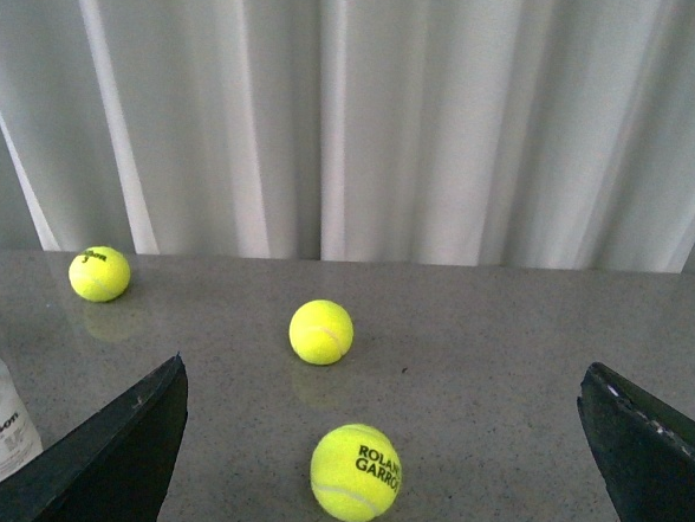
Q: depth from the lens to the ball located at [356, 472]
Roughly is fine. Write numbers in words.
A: Thirty-three centimetres
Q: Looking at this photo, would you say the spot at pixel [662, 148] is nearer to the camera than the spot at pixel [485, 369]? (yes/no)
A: No
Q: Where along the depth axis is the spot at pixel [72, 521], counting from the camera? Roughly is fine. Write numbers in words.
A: Six centimetres
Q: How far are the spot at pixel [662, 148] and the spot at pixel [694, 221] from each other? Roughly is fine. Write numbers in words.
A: Eleven centimetres
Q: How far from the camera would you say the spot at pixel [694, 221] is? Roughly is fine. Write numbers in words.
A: Sixty-five centimetres
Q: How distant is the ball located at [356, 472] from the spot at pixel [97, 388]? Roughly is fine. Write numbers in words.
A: Twenty-nine centimetres
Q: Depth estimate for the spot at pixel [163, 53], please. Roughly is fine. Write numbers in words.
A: Fifty-seven centimetres
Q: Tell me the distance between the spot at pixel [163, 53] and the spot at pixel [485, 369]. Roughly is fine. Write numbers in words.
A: Fifty-three centimetres
